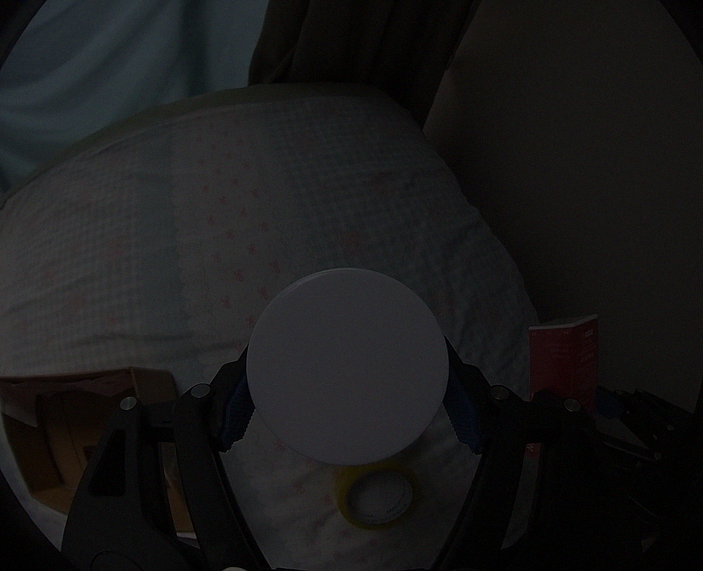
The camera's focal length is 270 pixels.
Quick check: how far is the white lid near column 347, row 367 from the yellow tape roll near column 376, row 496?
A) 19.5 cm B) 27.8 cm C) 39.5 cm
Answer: B
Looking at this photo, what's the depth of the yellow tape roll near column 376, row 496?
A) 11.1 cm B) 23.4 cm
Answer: B
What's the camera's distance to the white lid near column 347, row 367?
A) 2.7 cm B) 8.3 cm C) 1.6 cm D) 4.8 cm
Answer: B
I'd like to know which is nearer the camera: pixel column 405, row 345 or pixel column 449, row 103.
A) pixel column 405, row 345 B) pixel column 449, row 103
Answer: A
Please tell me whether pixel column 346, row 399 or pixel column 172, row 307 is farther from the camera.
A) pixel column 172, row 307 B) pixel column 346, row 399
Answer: A
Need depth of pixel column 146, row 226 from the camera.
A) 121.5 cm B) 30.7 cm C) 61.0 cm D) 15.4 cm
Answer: B
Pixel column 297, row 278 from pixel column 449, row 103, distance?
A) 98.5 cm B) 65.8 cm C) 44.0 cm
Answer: B
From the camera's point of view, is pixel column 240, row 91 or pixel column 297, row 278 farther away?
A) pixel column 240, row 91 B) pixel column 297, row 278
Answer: A
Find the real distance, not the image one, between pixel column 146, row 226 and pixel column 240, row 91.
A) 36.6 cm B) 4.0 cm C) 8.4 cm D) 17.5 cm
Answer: A
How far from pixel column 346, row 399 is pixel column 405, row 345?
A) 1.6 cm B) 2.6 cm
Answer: B
